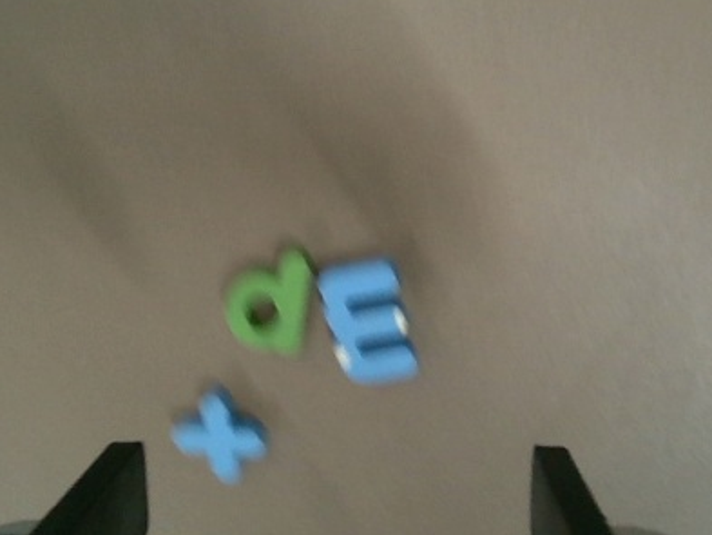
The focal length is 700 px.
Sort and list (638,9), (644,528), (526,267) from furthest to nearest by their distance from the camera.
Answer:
(644,528) → (526,267) → (638,9)

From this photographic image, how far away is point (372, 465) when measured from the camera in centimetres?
24.5

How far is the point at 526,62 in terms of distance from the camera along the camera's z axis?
19.8cm

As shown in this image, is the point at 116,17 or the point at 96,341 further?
the point at 96,341

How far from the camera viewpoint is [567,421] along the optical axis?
0.232 m

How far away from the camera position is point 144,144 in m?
0.218

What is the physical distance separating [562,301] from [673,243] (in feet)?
0.123

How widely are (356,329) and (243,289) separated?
0.037 meters

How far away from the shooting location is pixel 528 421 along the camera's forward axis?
233 millimetres

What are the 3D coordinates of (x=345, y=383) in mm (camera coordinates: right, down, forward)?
(-3, 38, 237)

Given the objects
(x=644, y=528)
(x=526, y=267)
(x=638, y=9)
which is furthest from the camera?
(x=644, y=528)

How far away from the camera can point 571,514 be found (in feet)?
0.404

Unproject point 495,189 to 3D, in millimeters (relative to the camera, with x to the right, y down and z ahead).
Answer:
(42, -24, 211)

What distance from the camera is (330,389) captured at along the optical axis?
23.8 centimetres

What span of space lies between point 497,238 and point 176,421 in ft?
0.415

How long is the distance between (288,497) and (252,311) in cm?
7.2

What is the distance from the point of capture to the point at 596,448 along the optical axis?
23.4 centimetres

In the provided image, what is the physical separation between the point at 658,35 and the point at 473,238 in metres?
0.079

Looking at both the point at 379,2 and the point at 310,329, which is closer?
the point at 379,2

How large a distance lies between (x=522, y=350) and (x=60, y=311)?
153 mm

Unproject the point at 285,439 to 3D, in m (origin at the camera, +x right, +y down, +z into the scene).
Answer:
(-0.024, 0.059, 0.246)

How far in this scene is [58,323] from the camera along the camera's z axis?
24.1 cm
